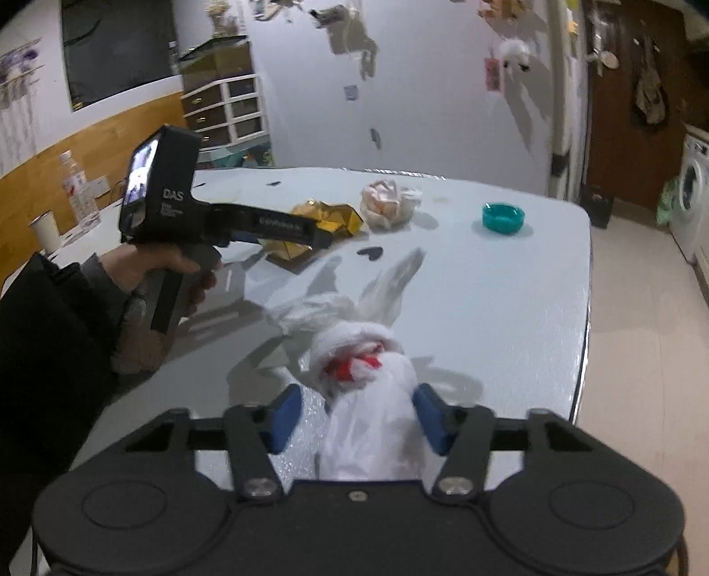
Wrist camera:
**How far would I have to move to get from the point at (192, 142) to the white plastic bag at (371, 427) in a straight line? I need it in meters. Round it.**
Roughly 0.22 m in a straight line.

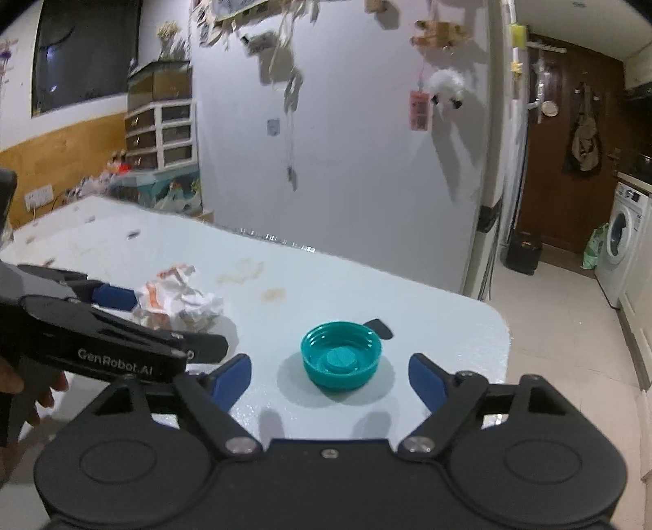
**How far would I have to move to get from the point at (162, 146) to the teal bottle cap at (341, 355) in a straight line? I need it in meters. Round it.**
Roughly 1.22 m in a straight line.

